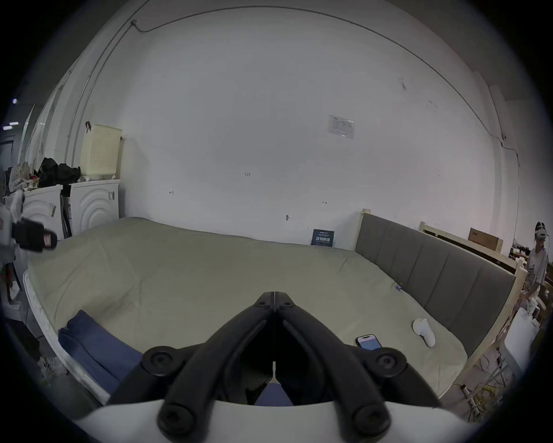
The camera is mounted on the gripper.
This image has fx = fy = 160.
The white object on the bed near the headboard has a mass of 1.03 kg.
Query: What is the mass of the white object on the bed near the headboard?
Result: 1.03 kg
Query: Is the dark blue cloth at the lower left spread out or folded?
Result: It is folded into a long, narrow shape.
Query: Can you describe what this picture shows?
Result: A fisheye view over a dark gripper shows a bed with a greenish-beige cover and a grey padded headboard, with a few items on it, against a plain white wall.
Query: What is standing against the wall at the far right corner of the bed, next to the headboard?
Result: A small dark sign or book
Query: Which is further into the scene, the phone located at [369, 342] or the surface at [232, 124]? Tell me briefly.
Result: The surface at [232, 124], it's more distant.
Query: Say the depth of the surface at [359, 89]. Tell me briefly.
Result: Looks like 102.9 cm.
